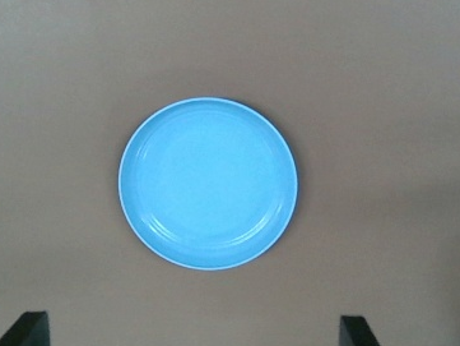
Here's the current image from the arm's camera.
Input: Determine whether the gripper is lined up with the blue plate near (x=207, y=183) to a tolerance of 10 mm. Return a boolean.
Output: False
